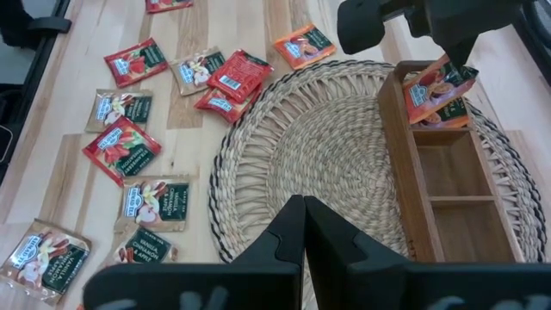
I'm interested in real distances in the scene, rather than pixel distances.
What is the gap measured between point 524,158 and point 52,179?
1.895 ft

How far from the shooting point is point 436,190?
31.5cm

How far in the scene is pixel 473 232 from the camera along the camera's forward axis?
0.946 feet

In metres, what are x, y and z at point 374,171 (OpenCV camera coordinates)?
(0.115, 0.017, 0.332)

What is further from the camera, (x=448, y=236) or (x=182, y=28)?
(x=182, y=28)

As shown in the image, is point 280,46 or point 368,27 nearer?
point 368,27

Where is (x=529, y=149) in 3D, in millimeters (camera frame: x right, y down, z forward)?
(323, -11, 353)

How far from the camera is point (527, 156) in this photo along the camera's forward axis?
0.35 metres

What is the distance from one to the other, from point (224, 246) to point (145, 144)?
160mm

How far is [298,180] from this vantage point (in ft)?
1.08

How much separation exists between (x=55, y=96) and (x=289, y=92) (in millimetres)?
318

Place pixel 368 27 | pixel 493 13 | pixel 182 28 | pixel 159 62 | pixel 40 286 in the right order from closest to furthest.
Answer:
pixel 493 13
pixel 368 27
pixel 40 286
pixel 159 62
pixel 182 28

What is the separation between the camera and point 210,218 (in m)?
0.31

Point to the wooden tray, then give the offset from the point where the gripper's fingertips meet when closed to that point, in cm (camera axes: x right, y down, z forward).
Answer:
(448, 164), offset (19.1, -1.1, 21.8)

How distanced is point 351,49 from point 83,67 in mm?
377

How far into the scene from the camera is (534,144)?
0.36 meters

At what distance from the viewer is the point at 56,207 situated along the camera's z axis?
12.23 inches

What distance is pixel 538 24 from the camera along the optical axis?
0.42 m
